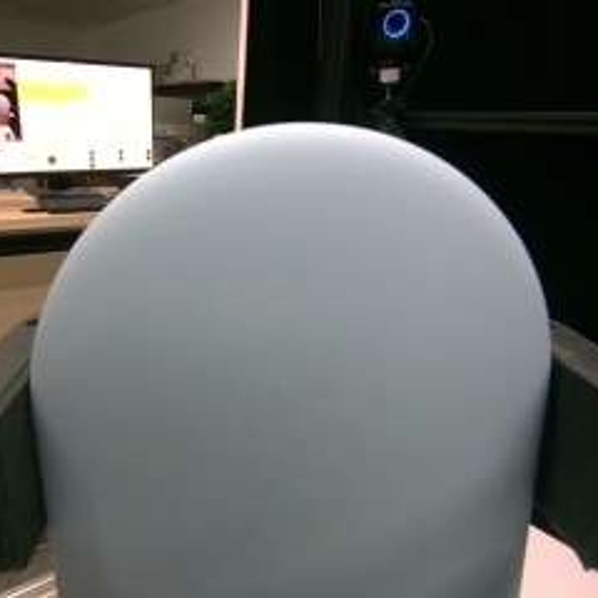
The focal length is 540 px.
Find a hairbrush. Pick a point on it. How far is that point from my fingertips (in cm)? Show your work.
Where the fingertips would meet: pixel (286, 330), depth ≈ 11.2 cm
Hairbrush: pixel (287, 374), depth ≈ 6.8 cm
Forward = object depth − fingertip depth = 6.8 − 11.2 = -4.4 cm
Right of the fingertips ≈ -0.4 cm
Down from the fingertips ≈ 0.3 cm
Total distance = √(forward² + right² + down²) = √((-4.4)² + (-0.4)² + 0.3²) = 4.4 cm
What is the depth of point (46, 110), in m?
1.695
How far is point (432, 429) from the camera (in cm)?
6.9
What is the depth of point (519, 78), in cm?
102.1
